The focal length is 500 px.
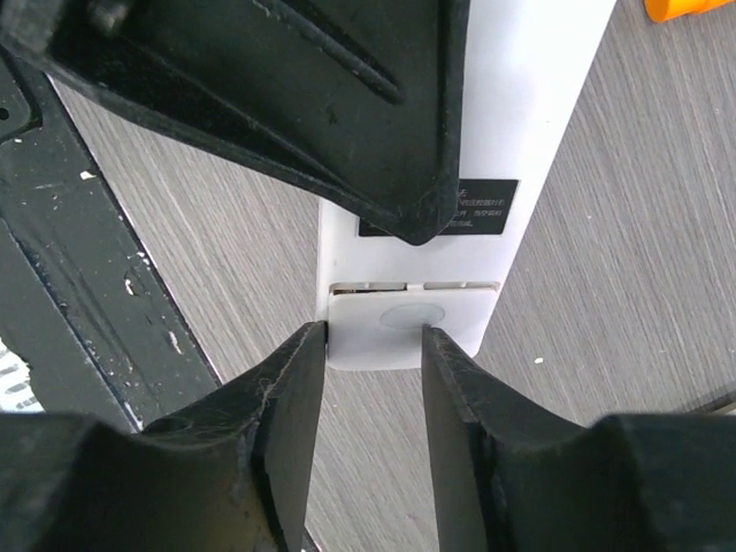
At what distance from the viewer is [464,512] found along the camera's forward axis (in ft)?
0.233

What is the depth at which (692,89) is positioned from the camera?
0.285 meters

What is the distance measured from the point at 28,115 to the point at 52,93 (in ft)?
0.057

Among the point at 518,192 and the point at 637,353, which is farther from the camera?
the point at 637,353

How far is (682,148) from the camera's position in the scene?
0.292 metres

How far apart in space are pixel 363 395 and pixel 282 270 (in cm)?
9.6

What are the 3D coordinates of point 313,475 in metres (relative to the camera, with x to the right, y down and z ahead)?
(-0.036, 0.134, 0.333)

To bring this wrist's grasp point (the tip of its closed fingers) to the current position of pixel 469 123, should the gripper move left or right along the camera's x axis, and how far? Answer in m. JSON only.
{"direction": "right", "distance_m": 0.020}

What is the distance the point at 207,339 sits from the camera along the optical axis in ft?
1.014

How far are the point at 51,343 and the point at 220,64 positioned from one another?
0.294m

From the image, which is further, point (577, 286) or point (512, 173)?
point (577, 286)

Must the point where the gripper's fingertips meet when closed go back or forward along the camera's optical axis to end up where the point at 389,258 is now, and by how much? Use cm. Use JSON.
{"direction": "back", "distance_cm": 2.2}

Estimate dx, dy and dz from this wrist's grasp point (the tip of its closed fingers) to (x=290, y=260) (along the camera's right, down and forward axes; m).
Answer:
(-0.047, -0.027, 0.150)

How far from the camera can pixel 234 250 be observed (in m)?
0.297

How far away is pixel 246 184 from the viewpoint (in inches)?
11.37

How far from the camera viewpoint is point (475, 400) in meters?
0.086

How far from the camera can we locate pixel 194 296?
0.993 feet

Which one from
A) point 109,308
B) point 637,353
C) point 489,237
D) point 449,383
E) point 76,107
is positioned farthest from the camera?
point 637,353

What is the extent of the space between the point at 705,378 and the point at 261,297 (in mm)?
299

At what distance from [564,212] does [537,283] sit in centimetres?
4.6

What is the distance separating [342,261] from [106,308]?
231mm

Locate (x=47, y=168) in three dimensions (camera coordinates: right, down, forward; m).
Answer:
(-0.180, -0.061, 0.282)

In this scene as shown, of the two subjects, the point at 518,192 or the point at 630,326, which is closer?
the point at 518,192

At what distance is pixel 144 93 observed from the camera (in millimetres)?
69

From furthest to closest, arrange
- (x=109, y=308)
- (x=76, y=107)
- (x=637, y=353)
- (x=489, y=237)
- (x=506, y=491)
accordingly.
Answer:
(x=637, y=353) → (x=109, y=308) → (x=76, y=107) → (x=489, y=237) → (x=506, y=491)

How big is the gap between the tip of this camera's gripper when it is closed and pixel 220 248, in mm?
175

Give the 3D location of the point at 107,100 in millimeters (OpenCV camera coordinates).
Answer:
(-34, -23, 65)
